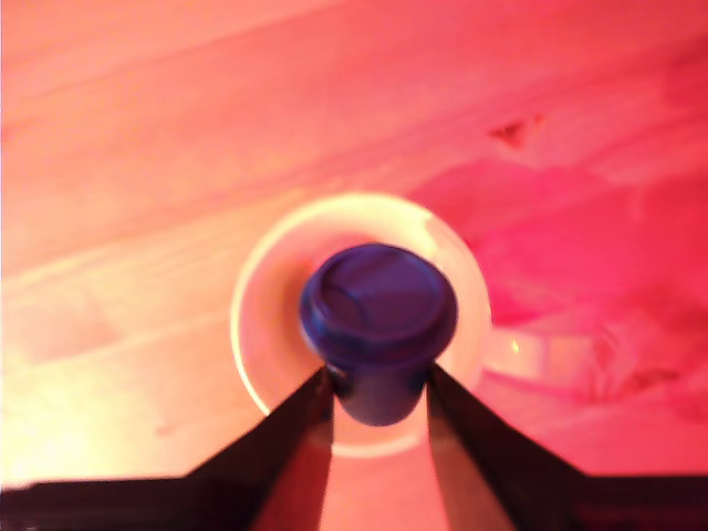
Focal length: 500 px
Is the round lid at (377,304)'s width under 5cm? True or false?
True
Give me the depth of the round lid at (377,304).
94mm
